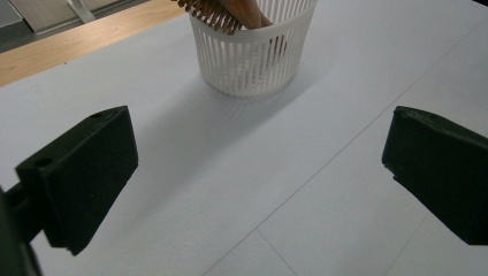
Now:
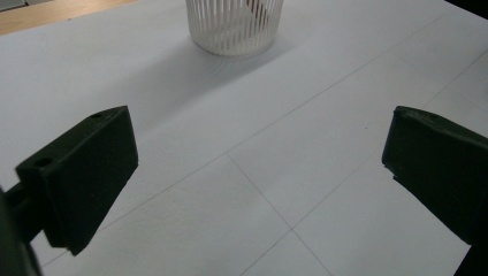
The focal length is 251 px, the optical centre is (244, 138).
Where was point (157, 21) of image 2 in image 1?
[162, 56]
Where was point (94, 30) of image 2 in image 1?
[94, 74]
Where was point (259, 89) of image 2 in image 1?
[285, 137]
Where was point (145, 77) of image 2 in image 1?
[154, 132]
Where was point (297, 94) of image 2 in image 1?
[329, 141]
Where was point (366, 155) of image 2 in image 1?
[418, 218]
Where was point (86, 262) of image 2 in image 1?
out of view
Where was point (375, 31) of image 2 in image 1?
[407, 50]
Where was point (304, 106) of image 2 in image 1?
[338, 156]
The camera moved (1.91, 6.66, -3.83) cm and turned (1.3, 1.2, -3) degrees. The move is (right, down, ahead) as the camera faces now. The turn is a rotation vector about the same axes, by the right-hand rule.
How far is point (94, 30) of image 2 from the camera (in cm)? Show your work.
In image 1: (94, 74)
Lens distortion: small
Without the rotation = (94, 74) rotated by (-1.3, -1.2, 3) degrees = (91, 71)
Disparity in y = 71 - 30 = 41 px
Pixels from centre = 71 - 138 = -67 px
Depth = (focal length · move down - pixels from centre · move ahead) / disparity = (251 · 6.66 - (-67) · (-3.83)) / 41 = (1671.66 - 256.61) / 41 = 1415.05 / 41 = 34.5 cm
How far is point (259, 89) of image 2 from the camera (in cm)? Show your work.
In image 1: (285, 137)
Lens distortion: small
Without the rotation = (285, 137) rotated by (-1.3, -1.2, 3) degrees = (279, 145)
Disparity in y = 145 - 89 = 56 px
Pixels from centre = 145 - 138 = 7 px
Depth = (focal length · move down - pixels from centre · move ahead) / disparity = (251 · 6.66 - 7 · (-3.83)) / 56 = (1671.66 - (-26.81)) / 56 = 1698.47 / 56 = 30.3 cm
